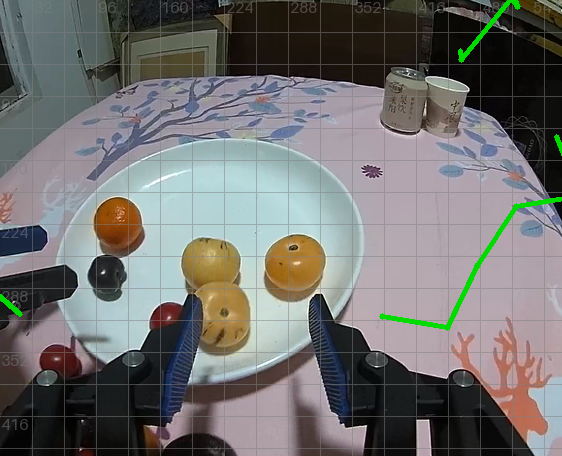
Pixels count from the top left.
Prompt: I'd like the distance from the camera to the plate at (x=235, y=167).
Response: I'd estimate 0.32 metres.

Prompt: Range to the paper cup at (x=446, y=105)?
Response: It's roughly 0.37 metres from the lens.

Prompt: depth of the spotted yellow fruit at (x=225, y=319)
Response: Close to 0.17 metres.

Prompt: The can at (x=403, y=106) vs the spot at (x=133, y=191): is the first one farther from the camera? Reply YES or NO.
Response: YES

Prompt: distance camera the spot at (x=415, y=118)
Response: It's about 0.40 metres away.

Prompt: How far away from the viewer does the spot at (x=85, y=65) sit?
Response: Roughly 1.15 metres.

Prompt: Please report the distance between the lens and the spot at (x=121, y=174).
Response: Approximately 0.28 metres.

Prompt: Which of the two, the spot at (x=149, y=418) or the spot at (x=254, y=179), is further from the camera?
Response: The spot at (x=254, y=179) is farther.

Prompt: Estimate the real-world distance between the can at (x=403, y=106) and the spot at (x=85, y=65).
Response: About 1.55 metres, straight-line.

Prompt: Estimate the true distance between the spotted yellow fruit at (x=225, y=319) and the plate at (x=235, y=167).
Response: The distance is about 0.19 metres.

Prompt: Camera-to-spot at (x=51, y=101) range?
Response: About 1.05 metres from the camera.

